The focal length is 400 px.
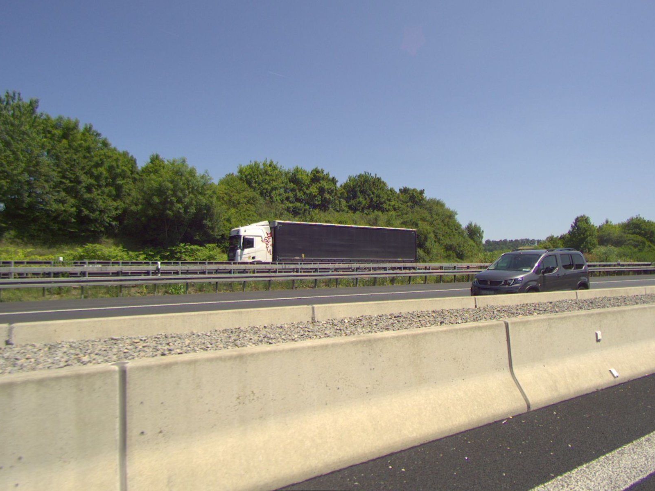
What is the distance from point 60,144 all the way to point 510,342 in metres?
40.5

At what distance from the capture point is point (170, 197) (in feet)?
115

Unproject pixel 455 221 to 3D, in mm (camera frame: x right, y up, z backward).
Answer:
(19786, 3468, -62885)

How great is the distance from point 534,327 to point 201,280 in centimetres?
1771

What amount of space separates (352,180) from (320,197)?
668 cm

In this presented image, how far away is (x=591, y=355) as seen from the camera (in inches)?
194

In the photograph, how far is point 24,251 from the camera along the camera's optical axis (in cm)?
859

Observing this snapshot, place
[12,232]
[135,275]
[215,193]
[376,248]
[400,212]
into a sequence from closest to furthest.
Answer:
1. [12,232]
2. [135,275]
3. [376,248]
4. [215,193]
5. [400,212]

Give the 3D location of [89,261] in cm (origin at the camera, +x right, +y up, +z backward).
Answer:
(-1073, -68, -1784)

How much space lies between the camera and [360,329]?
4.58 metres

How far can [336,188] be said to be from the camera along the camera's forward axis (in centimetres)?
5692

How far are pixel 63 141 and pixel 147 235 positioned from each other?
33.3 feet

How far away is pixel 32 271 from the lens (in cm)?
867

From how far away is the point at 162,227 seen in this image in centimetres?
3725

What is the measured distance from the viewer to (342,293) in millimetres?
16122

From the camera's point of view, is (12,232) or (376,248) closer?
(12,232)

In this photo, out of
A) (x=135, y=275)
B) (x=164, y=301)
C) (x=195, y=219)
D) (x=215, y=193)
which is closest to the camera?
(x=164, y=301)

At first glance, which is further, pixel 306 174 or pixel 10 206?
pixel 306 174

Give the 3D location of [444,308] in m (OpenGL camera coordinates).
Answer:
(1.97, -1.02, -6.87)

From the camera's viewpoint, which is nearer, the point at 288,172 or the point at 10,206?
the point at 10,206

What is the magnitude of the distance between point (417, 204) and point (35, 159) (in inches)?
2502

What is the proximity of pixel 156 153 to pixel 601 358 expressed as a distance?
4922 cm

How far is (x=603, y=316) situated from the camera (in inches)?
205
